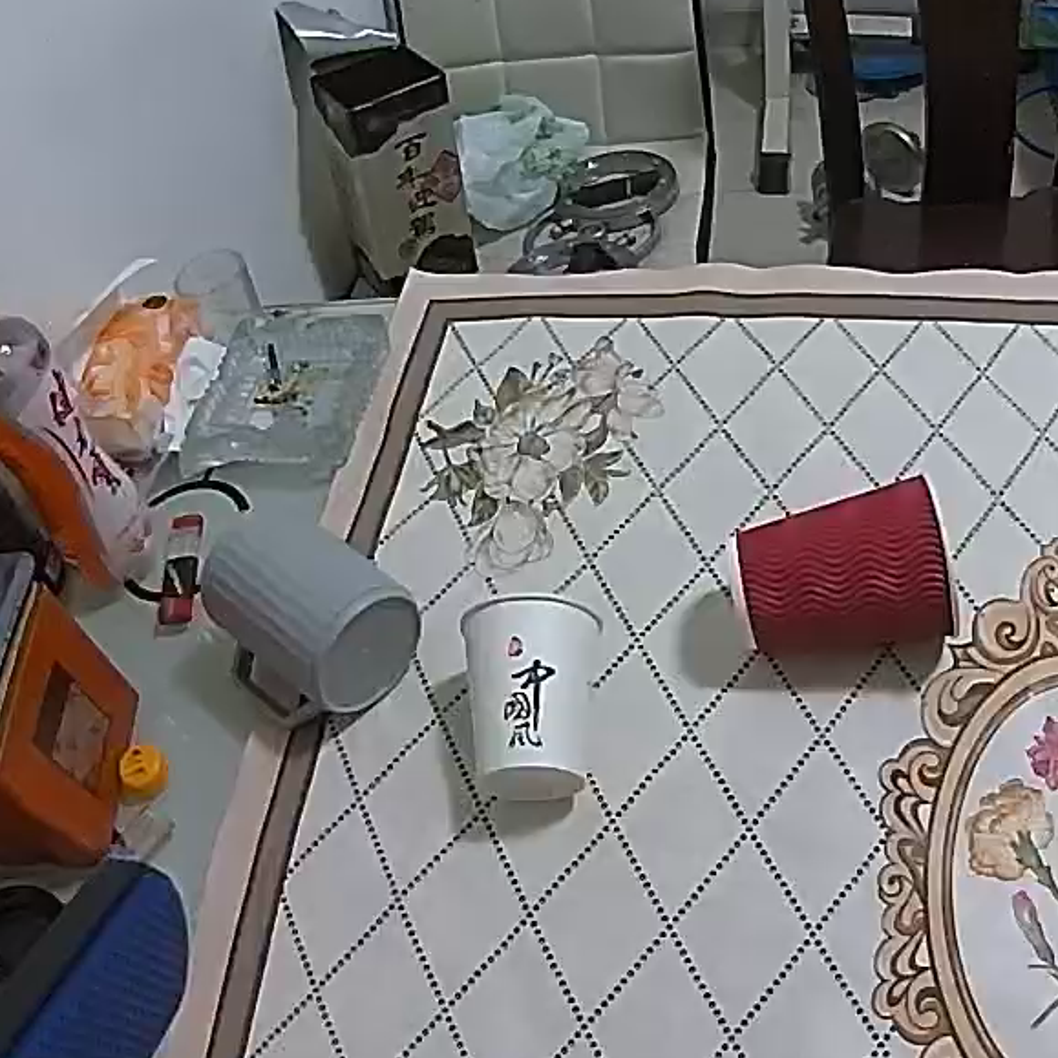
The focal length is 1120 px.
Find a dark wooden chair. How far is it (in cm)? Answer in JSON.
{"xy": [958, 31], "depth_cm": 118.1}
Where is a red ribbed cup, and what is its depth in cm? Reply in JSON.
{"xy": [843, 565], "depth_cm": 54.3}
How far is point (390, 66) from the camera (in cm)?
112.0
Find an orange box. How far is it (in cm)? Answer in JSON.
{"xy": [53, 735], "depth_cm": 52.5}
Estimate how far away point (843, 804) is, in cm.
53.7
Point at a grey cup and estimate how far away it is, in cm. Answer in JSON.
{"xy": [313, 620], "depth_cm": 55.1}
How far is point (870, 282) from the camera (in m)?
0.768
